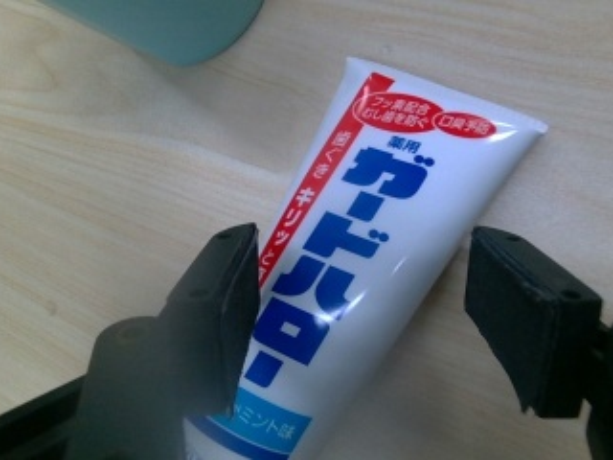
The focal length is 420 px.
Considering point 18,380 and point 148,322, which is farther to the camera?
point 18,380

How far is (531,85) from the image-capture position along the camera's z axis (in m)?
0.118

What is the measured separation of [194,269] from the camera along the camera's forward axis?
7.9cm

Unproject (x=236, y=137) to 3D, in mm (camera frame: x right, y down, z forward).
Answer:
(-25, -33, 150)

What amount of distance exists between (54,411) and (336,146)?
8.8cm

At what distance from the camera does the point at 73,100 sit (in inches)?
6.99

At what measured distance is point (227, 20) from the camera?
139mm

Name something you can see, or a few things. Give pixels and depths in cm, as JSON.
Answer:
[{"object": "toothpaste tube", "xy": [372, 252], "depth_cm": 10.0}]

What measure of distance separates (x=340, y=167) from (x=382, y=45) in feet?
0.162

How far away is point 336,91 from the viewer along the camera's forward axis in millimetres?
139

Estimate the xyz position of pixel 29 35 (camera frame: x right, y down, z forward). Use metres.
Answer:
(-0.122, -0.086, 0.189)

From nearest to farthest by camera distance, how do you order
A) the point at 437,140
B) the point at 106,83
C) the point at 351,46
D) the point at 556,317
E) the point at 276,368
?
the point at 556,317 → the point at 276,368 → the point at 437,140 → the point at 351,46 → the point at 106,83

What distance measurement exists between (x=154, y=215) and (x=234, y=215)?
34mm

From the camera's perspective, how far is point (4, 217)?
186 mm

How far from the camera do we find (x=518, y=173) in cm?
11.8

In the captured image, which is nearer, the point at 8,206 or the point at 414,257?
the point at 414,257

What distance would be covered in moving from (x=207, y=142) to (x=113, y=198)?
46 mm

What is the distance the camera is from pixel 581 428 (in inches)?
4.21
